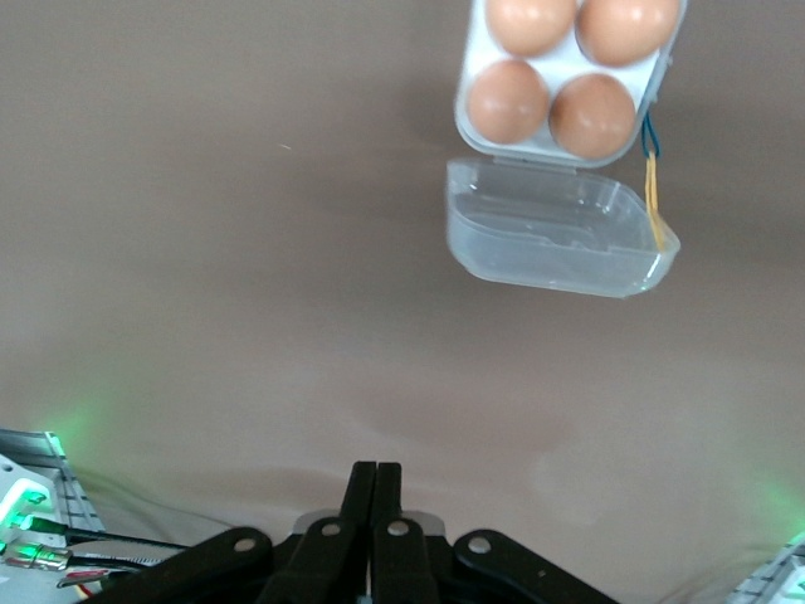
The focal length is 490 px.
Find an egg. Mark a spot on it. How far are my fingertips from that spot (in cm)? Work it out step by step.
Where the fingertips would meet: at (375, 491), depth: about 16.4 cm
Egg: at (526, 28), depth: about 23.1 cm
Ahead = object depth - fingertip depth = 23.1 - 16.4 = 6.7 cm
Right of the fingertips: about 6.8 cm
Down from the fingertips: about -19.6 cm
Straight-line distance = sqrt(ahead^2 + right^2 + down^2) = sqrt(6.7^2 + 6.8^2 + (-19.6)^2) = 21.8 cm
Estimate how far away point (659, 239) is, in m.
0.22
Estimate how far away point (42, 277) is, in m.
0.39
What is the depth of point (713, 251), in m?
0.34
